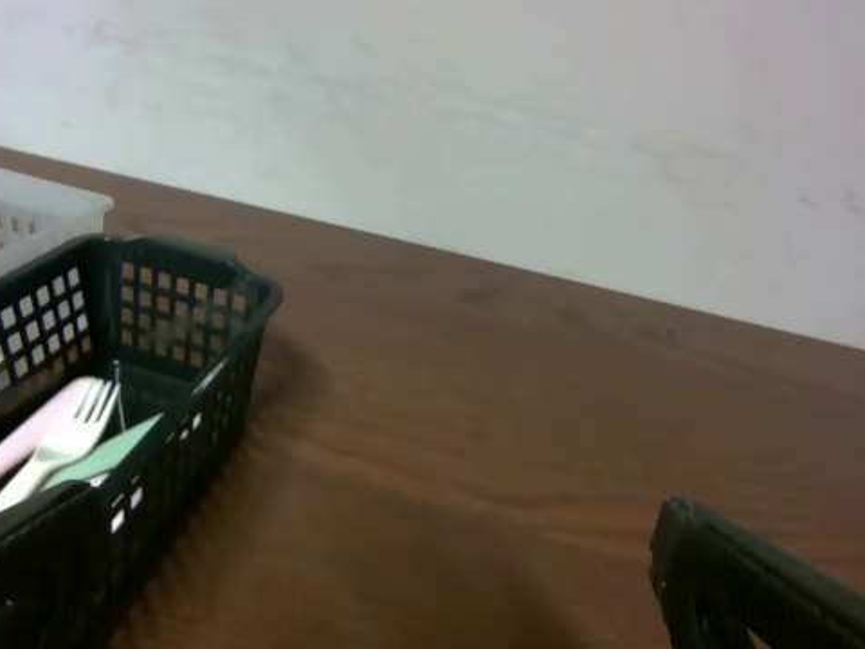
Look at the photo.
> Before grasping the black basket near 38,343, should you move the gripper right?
No.
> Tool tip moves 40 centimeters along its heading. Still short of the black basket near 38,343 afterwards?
No.
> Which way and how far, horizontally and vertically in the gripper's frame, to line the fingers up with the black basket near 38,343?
18.5 centimeters to the left, 7.2 centimeters down.
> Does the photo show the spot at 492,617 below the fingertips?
Yes.
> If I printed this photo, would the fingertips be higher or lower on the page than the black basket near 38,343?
Lower.
